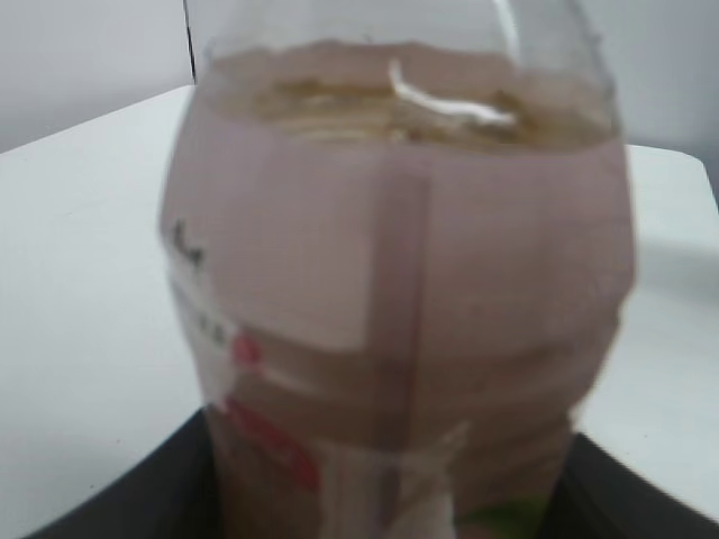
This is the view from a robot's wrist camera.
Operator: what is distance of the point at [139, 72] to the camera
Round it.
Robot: roughly 22in
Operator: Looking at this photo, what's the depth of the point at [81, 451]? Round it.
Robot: roughly 8in
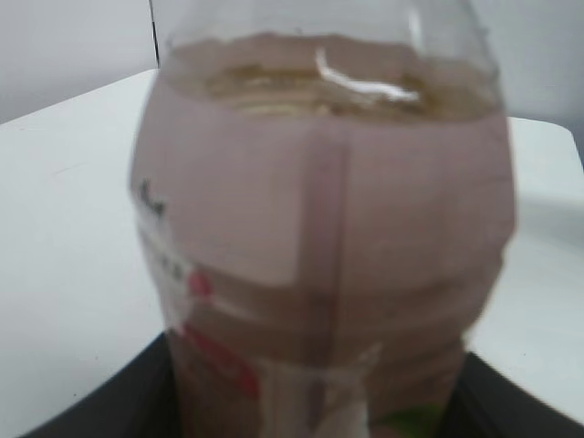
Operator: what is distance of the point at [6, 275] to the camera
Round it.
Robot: roughly 10in
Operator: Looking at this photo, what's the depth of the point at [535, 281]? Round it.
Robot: roughly 10in
